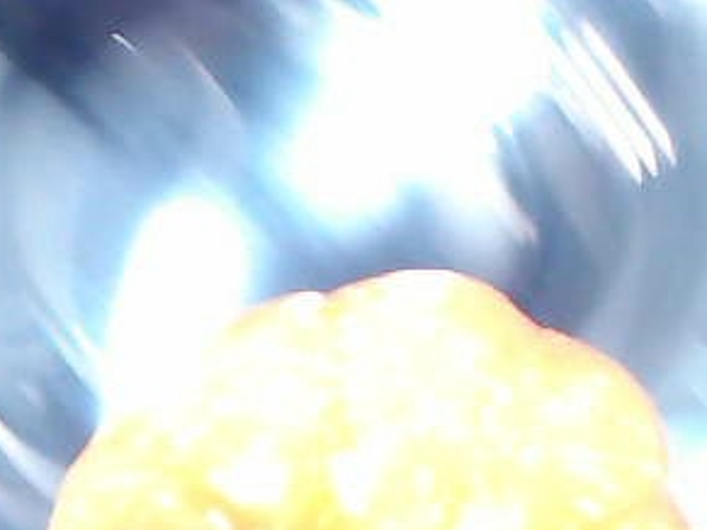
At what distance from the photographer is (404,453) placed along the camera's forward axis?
0.105 m

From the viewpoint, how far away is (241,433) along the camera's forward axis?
0.107 metres

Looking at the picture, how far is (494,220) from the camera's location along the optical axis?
33.8cm

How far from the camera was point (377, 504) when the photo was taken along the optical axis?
102 millimetres

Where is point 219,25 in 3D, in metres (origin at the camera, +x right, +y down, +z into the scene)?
(-0.038, -0.068, 0.324)

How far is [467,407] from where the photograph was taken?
0.109 metres

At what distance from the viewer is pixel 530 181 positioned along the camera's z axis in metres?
0.340

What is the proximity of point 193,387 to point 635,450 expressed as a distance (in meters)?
0.047

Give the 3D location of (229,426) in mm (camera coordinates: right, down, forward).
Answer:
(-12, 16, 108)

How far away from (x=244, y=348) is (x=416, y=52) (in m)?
0.229

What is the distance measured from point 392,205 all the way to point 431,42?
0.048 metres

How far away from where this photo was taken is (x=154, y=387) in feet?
0.387

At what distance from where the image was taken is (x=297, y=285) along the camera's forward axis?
0.329 m

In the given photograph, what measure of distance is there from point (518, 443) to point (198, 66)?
24.2 cm

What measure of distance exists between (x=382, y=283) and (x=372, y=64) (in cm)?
21.9

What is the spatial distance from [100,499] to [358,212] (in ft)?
0.754

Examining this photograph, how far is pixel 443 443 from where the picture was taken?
0.106m

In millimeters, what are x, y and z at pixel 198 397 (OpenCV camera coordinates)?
(-16, 14, 114)
